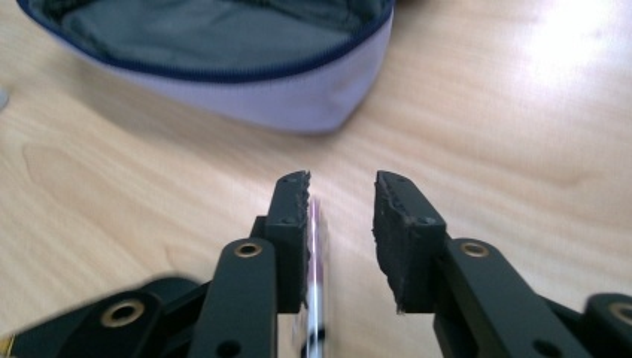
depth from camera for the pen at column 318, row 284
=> The pen at column 318, row 284 sits about 13.6 cm away.
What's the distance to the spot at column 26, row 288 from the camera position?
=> 15.2 cm, roughly.
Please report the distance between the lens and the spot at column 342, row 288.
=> Approximately 13.4 cm.
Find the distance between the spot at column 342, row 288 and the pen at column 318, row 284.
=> Straight line: 1.0 cm.
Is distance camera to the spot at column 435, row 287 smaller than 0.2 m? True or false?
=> True.
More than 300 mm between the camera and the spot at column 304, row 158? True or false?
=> False.
